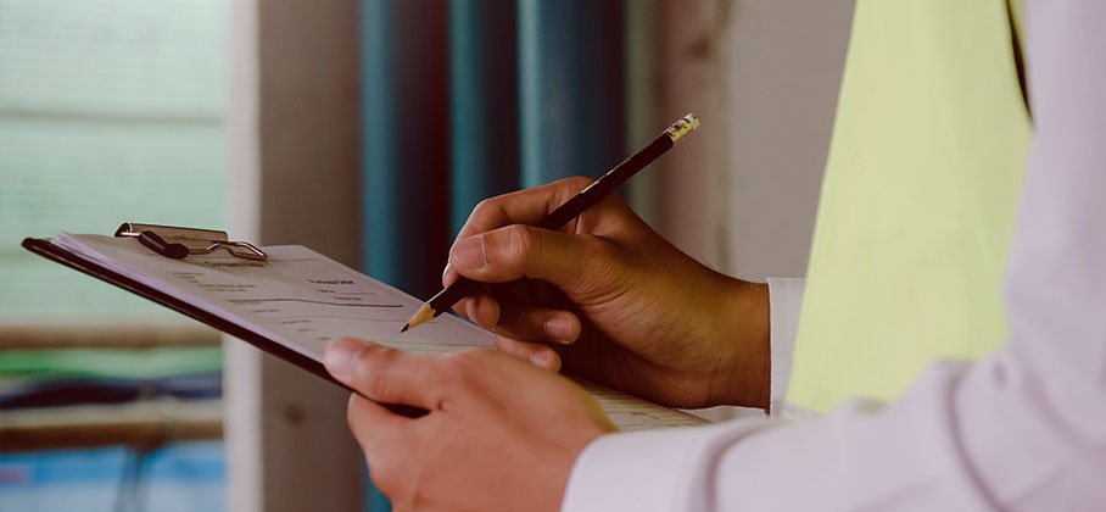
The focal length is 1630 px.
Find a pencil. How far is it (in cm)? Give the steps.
Pixel: (565, 211)
Edge pixels: (400, 330), (697, 118)
Apparent size = √((697 - 400)² + (330 - 118)²) = 365 px
Actual size ≈ 18.3 cm
Distance = focal length · actual size / apparent size = 1630 · 18.3 / 365 = 81.7 cm
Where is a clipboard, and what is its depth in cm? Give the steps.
Pixel: (274, 340)
Edge pixels: (31, 238), (698, 423)
Apparent size = √((698 - 31)² + (423 - 238)²) = 692 px
Actual size ≈ 28.1 cm
Distance = focal length · actual size / apparent size = 1630 · 28.1 / 692 = 66.2 cm
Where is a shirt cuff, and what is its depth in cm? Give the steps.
Pixel: (783, 333)
Edge pixels: (776, 412), (787, 279)
Apparent size = √((787 - 776)² + (412 - 279)²) = 133 px
Actual size ≈ 6.8 cm
Distance = focal length · actual size / apparent size = 1630 · 6.8 / 133 = 83.3 cm
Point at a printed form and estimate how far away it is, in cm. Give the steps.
Pixel: (319, 306)
Edge pixels: (61, 233), (699, 423)
Apparent size = √((699 - 61)² + (423 - 233)²) = 666 px
Actual size ≈ 28.6 cm
Distance = focal length · actual size / apparent size = 1630 · 28.6 / 666 = 70.0 cm
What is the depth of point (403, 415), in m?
0.63
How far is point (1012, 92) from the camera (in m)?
0.53
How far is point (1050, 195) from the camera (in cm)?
48.4
